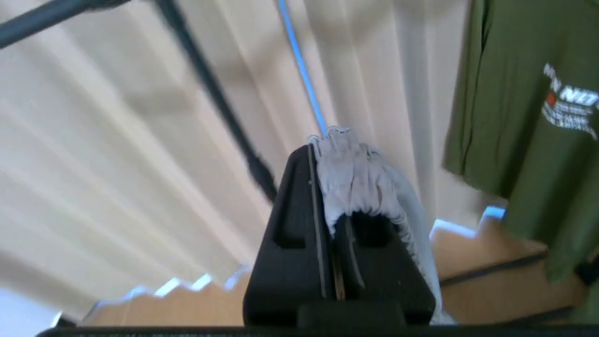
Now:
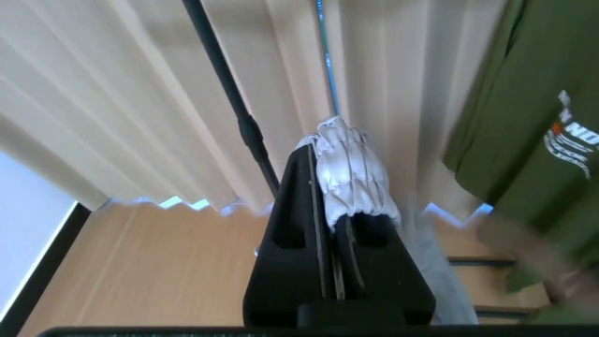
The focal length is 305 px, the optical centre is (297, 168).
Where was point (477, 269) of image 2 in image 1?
[505, 272]
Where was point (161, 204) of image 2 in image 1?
[157, 292]
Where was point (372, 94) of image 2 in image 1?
[361, 121]
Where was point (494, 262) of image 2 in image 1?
[518, 262]
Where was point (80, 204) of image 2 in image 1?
[63, 316]
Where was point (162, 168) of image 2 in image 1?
[154, 250]
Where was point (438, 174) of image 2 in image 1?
[438, 187]
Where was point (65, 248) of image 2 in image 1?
out of view
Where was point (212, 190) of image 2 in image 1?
[213, 263]
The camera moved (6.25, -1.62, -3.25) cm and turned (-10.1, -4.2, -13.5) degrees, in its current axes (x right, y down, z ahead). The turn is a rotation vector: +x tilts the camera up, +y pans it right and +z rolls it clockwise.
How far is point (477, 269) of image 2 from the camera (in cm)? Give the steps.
In image 1: (505, 272)
Lens distortion: small
With the camera's turn undone = (505, 272) rotated by (10.1, 4.2, 13.5) degrees = (502, 266)
Parallax in x = 502 - 477 = 25 px
Pixels from centre = 502 - 297 = 205 px
Depth = (focal length * move right - pixels from centre * move ahead) / parallax = (305 * 6.25 - 205 * (-3.25)) / 25 = (1906.25 - (-666.25)) / 25 = 2572.5 / 25 = 102.9 cm
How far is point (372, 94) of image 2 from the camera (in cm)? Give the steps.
In image 1: (361, 121)
Lens distortion: small
With the camera's turn undone = (361, 121) rotated by (10.1, 4.2, 13.5) degrees = (404, 83)
Parallax in x = 404 - 372 = 32 px
Pixels from centre = 404 - 297 = 107 px
Depth = (focal length * move right - pixels from centre * move ahead) / parallax = (305 * 6.25 - 107 * (-3.25)) / 32 = (1906.25 - (-347.75)) / 32 = 2254 / 32 = 70.4 cm
